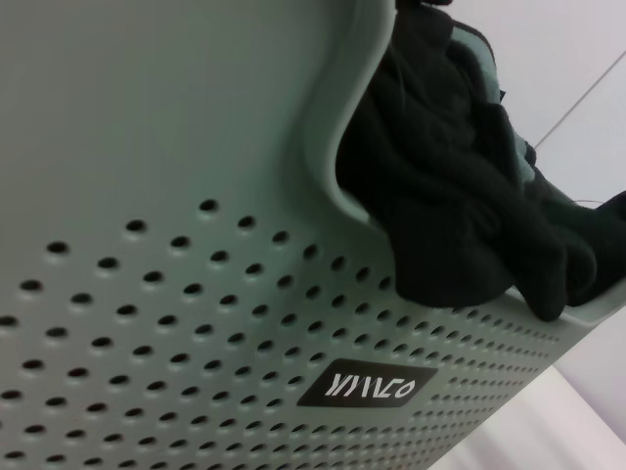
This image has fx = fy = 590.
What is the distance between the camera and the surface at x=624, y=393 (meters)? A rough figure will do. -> About 0.86 meters
